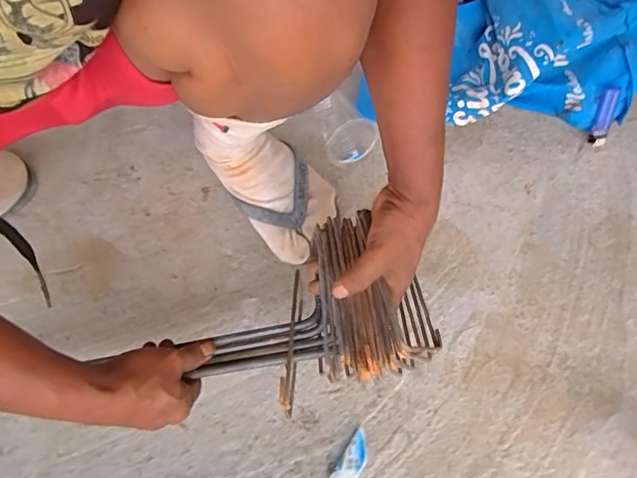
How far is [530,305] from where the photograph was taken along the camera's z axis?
2.042 ft

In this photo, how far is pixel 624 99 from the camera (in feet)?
2.191

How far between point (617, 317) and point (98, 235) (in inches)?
26.68

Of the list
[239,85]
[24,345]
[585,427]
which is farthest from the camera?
[585,427]

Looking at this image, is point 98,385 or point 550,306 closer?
point 98,385

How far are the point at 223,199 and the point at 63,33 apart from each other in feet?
1.432

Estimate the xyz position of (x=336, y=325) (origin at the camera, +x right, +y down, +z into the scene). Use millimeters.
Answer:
(18, 82, 475)

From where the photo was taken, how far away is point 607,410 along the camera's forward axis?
0.572m

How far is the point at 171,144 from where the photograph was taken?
714mm

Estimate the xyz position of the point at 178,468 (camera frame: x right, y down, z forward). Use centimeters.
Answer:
(-15.5, 25.6, 57.6)

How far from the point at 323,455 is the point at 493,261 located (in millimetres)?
320

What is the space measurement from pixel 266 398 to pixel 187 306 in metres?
0.150

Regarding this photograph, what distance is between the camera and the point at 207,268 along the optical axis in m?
0.653

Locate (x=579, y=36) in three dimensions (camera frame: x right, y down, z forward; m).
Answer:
(0.333, -0.258, 0.604)

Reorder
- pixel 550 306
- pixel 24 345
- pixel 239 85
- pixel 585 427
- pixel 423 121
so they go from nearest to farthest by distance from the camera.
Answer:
pixel 239 85 → pixel 24 345 → pixel 423 121 → pixel 585 427 → pixel 550 306

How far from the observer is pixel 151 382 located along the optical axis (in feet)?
1.424

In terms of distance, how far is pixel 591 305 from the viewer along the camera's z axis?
0.616 m

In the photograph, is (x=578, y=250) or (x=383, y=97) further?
(x=578, y=250)

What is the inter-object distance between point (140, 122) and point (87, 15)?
51.2 centimetres

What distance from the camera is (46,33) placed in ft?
0.802

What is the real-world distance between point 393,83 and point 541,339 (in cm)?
39.0

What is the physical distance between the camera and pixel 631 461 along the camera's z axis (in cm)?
55.2

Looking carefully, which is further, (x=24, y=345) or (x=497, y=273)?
(x=497, y=273)
